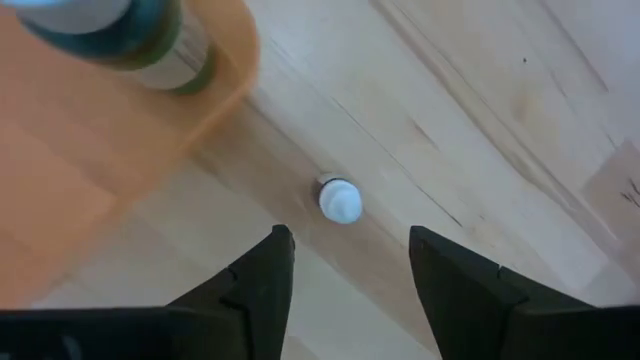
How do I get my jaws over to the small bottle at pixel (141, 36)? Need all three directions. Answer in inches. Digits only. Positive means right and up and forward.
(-2.2, 2.4, -0.2)
